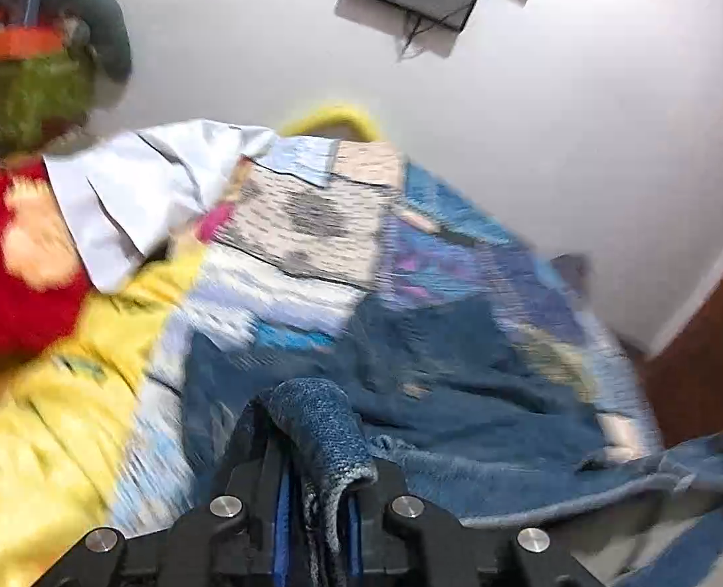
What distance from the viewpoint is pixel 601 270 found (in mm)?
1804

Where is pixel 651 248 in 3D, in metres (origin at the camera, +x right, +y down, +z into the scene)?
(1.497, -0.262, 1.703)

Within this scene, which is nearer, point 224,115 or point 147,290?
point 147,290

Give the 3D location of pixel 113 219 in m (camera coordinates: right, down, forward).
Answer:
(-0.318, -0.103, 0.455)

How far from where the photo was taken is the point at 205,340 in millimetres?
335

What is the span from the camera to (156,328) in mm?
368

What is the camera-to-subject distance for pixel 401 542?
0.219 feet

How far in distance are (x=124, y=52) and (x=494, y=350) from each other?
1549 mm

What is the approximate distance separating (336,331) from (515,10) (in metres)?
1.408

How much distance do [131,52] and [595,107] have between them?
1825 millimetres

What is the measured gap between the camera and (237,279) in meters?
0.470

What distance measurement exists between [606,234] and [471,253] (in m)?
1.359

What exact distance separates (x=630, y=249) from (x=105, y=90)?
247.5 cm

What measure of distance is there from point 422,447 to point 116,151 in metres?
0.604

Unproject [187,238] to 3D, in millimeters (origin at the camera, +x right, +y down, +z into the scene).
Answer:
(-241, -81, 530)

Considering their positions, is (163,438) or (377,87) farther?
(377,87)

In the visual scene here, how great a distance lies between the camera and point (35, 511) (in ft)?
0.533

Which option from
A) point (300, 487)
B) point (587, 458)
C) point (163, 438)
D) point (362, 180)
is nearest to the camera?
point (300, 487)

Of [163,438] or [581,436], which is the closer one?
[163,438]

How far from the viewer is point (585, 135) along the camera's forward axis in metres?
1.408

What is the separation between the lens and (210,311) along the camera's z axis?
40.3cm

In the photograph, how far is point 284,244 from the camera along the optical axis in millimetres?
562

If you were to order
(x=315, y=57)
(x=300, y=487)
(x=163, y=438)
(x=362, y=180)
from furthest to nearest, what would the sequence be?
(x=315, y=57), (x=362, y=180), (x=163, y=438), (x=300, y=487)
